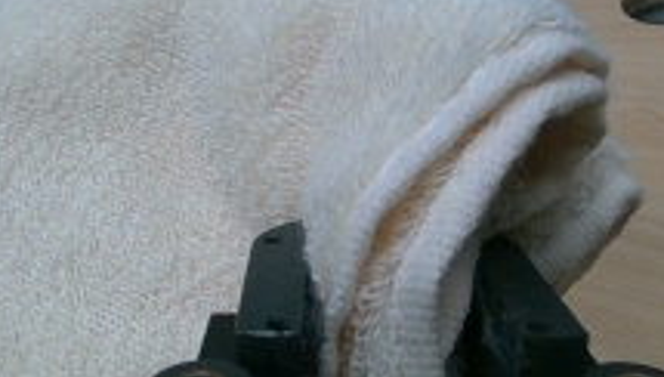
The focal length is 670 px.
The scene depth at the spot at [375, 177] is 76 millimetres.
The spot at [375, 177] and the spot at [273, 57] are 27 millimetres apart.
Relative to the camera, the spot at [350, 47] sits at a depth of 87 millimetres.
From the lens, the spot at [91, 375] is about 90 millimetres away.
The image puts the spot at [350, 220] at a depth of 76 millimetres.
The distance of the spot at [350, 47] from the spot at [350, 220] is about 24 millimetres.
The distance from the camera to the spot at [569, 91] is 75 millimetres.
